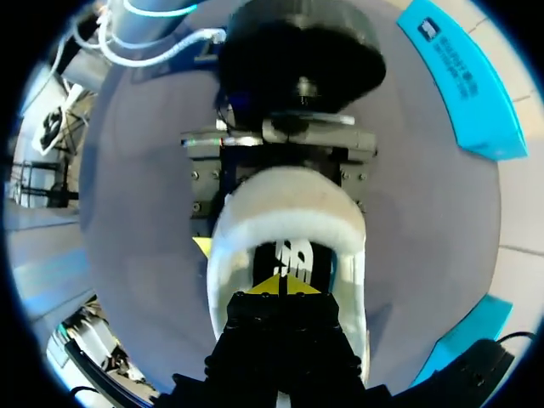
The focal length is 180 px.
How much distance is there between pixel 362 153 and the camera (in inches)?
4.18

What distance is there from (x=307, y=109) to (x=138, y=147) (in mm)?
193

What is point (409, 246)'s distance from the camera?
177mm

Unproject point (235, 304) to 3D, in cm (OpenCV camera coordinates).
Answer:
(-2.5, 4.9, 8.0)

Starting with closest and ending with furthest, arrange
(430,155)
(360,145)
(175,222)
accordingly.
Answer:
(360,145) < (175,222) < (430,155)

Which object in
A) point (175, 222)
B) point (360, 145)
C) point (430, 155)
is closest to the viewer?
point (360, 145)

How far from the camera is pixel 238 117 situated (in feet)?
0.33

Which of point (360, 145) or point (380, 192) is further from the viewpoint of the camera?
point (380, 192)

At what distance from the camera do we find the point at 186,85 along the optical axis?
152mm

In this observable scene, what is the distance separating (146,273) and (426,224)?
351mm

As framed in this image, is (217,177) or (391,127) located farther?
(391,127)

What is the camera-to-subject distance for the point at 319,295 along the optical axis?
0.09 metres

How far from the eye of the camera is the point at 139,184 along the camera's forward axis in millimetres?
151

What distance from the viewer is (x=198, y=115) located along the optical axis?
15.5 centimetres

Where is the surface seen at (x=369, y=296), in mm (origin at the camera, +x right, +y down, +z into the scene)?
(100, 102, 175)

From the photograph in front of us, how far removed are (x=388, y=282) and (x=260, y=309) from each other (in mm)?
174

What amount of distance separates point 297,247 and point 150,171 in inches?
6.75

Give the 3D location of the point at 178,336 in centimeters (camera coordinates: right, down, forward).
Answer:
(-13.5, 16.4, 15.8)

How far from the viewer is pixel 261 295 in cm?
8.6

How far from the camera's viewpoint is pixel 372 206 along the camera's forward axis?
172 millimetres

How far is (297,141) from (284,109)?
0.068 feet

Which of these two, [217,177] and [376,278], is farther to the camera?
[376,278]

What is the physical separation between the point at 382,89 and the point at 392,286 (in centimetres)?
25.5
